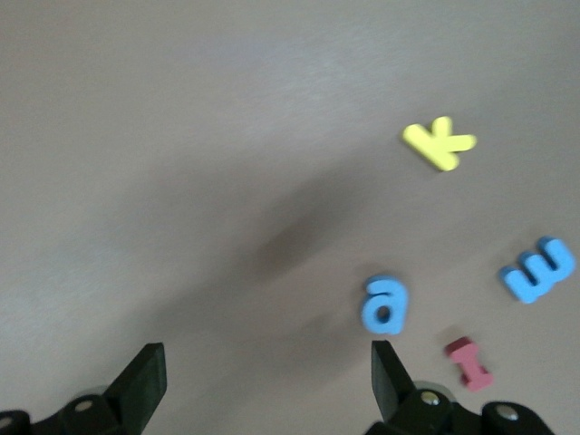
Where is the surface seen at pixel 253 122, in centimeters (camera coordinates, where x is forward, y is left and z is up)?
(18.7, 2.1, 5.1)

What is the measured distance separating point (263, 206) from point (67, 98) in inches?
4.61

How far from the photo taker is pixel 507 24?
0.180 meters

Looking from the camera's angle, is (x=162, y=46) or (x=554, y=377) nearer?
(x=162, y=46)

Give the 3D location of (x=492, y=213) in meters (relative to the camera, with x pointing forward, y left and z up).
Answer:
(0.199, -0.114, 0.003)

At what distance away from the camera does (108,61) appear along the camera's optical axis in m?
0.179

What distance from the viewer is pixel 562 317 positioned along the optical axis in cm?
21.1

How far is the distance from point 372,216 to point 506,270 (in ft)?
0.278

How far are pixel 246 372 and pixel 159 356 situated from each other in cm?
8.5

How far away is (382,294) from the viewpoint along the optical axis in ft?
0.655

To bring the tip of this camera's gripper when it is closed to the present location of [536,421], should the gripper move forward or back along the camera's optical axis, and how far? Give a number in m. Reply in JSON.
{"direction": "back", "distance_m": 0.072}

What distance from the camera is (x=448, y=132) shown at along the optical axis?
183mm

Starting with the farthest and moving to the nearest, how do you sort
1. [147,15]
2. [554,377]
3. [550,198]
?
[554,377] > [550,198] > [147,15]

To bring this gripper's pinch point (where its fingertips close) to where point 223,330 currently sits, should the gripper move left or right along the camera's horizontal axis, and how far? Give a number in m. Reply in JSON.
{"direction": "left", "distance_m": 0.030}

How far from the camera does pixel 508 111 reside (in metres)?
0.188

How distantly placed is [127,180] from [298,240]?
0.100 metres

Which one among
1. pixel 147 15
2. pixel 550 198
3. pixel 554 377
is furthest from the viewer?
pixel 554 377

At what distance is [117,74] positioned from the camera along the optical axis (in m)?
0.181

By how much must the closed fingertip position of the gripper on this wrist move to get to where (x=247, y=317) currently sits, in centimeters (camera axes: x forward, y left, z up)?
(4.3, 1.5, 0.2)

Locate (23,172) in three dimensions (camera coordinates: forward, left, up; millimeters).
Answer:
(189, 146, 25)

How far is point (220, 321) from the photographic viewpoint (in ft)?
0.679

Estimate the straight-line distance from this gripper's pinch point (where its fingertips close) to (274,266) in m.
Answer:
0.050

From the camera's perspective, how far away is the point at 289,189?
19.4 cm

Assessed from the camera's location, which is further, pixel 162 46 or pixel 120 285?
pixel 120 285

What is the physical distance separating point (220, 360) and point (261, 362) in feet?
0.081

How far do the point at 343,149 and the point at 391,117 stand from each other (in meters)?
0.031
